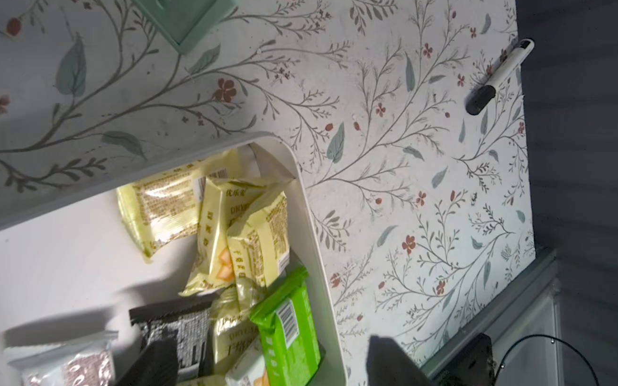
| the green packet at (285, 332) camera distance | 21 centimeters |
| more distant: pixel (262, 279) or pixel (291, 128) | Pixel (291, 128) |
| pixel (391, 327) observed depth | 34 centimeters |
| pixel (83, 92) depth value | 16 centimeters |
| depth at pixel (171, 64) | 19 centimeters |
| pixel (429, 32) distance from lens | 33 centimeters |
